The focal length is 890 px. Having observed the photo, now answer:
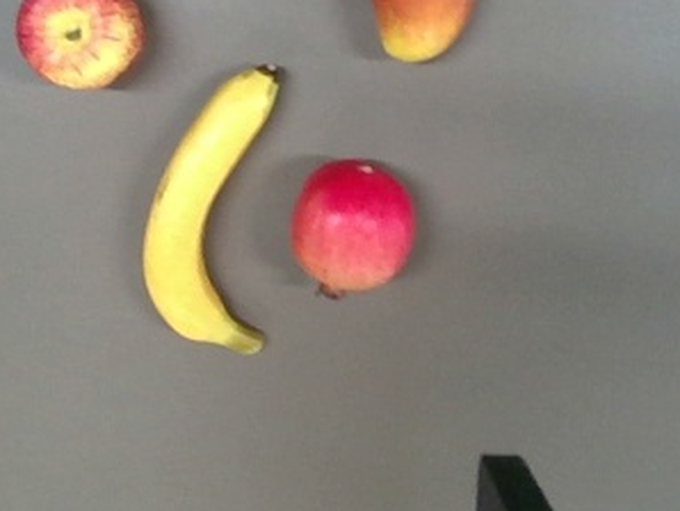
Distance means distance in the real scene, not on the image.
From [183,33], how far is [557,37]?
23.9 centimetres

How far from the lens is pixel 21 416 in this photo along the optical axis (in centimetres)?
62.4

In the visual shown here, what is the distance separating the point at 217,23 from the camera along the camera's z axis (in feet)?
1.814

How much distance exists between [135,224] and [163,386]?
0.117m

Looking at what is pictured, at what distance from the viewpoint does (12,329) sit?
0.605 metres

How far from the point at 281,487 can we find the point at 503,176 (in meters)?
0.268

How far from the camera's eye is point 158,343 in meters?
0.612

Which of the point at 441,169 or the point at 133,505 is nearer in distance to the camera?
the point at 441,169

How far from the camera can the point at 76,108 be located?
56.4 centimetres

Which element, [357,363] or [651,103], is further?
[357,363]

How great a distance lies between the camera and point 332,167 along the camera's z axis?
54.0 centimetres

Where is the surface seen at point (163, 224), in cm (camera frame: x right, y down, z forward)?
(-11.2, -2.0, 55.1)

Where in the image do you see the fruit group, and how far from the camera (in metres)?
(195,226), 0.556 metres

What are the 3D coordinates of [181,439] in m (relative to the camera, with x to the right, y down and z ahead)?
(-0.113, 0.128, 0.632)

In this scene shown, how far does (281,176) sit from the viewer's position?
1.909ft

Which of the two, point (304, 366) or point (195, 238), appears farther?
point (304, 366)

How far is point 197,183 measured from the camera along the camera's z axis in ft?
1.782

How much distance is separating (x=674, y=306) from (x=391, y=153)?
0.217 m
